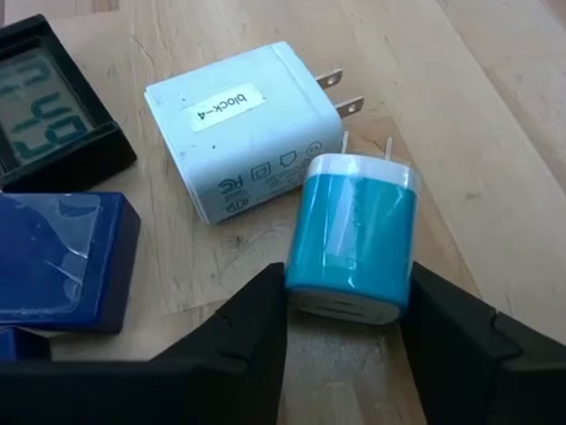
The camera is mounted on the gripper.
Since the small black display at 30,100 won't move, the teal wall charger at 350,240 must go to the left in the image to meet it.
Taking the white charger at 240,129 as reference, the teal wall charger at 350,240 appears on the right side in the photo.
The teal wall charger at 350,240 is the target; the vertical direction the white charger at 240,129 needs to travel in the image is down.
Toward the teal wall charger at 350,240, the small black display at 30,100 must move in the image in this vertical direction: down.
